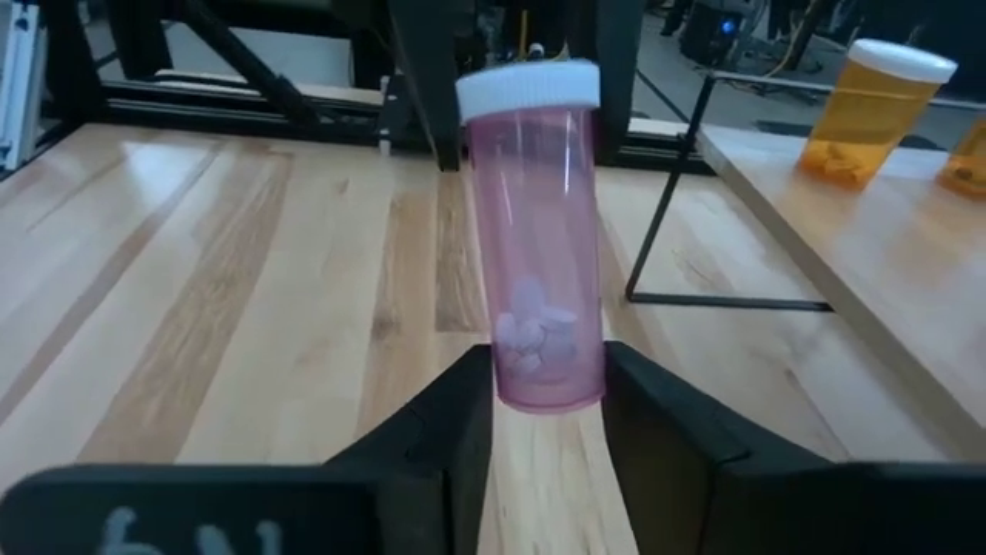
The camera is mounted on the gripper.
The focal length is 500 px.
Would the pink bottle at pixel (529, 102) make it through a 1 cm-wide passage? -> No.
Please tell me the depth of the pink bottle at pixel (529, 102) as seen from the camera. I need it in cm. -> 9 cm.
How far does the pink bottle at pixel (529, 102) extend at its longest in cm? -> 6 cm.
